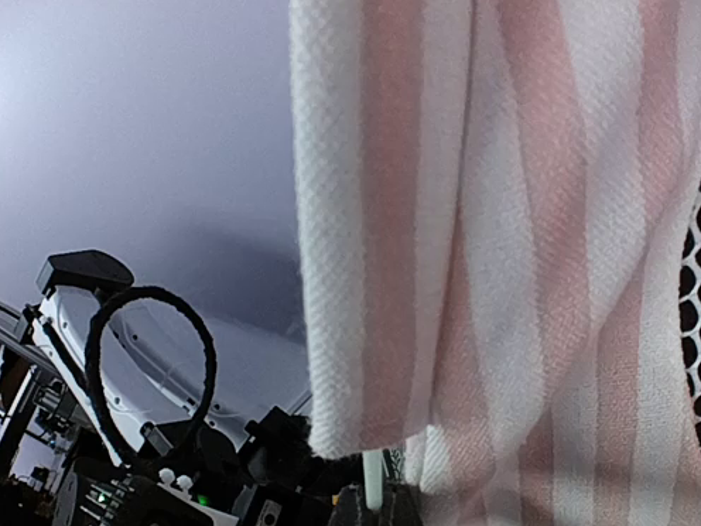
Estimate the camera's range to the spot at (209, 115). Roughly is fine. Answer: Around 521 mm.
Roughly how far is the spot at (346, 115) from the spot at (246, 48) in the actual scene? Roughly is fine. Answer: Around 493 mm.
What's the camera's distance to the spot at (190, 415)? Roughly is fine. Answer: Around 346 mm.
